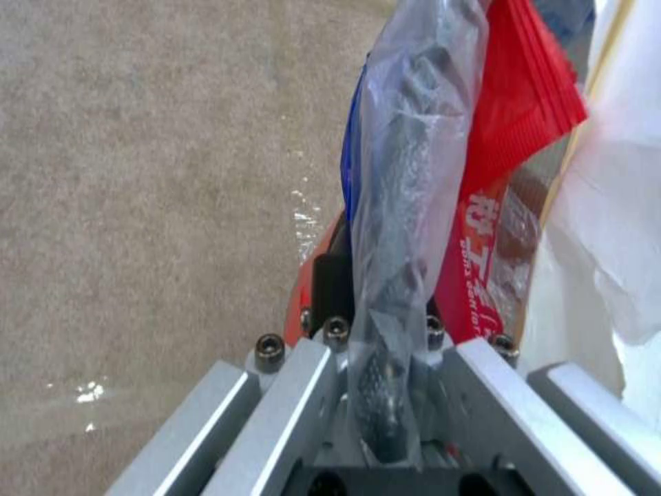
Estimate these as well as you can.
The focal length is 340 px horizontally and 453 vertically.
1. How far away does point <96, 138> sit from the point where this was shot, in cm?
Point <96, 138> lies at roughly 47.2 cm from the camera.
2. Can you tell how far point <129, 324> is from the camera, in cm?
The distance between the camera and point <129, 324> comes out to 39.3 cm.
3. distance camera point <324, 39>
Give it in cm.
From where the picture was taken, point <324, 39> is about 69.4 cm away.
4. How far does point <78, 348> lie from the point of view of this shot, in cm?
Measured from the camera, point <78, 348> is 37.0 cm away.
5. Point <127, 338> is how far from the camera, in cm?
Point <127, 338> sits 38.7 cm from the camera.
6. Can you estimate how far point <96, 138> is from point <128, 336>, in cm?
The actual distance between point <128, 336> and point <96, 138> is close to 23.4 cm.
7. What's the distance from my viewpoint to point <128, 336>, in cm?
Point <128, 336> sits 38.7 cm from the camera.
